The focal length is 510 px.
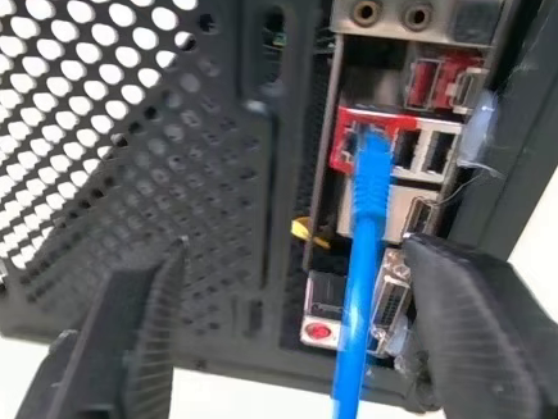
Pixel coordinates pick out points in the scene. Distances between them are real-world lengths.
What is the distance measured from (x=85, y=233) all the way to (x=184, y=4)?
88 millimetres

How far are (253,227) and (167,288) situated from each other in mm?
77

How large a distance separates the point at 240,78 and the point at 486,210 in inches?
2.97

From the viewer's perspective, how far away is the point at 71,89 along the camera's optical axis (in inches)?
5.16

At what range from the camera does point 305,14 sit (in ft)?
0.375

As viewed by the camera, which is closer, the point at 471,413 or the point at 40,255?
the point at 471,413

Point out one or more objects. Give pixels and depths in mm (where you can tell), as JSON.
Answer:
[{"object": "port", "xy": [370, 130], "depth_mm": 132}, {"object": "blue ethernet cable", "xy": [354, 282]}]

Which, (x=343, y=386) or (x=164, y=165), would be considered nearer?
(x=343, y=386)

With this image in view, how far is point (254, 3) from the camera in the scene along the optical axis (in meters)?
0.113

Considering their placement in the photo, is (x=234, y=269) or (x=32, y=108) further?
(x=234, y=269)

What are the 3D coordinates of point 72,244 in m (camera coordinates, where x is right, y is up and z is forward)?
(-0.071, -0.012, 0.171)

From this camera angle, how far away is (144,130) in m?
0.137

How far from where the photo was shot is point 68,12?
117 millimetres

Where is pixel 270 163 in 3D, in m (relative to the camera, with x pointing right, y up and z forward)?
(-0.003, 0.013, 0.140)

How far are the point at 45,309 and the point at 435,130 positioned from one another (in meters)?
0.159

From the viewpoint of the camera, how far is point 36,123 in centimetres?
13.9

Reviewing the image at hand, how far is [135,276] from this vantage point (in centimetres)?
7.9

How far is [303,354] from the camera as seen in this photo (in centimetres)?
19.7
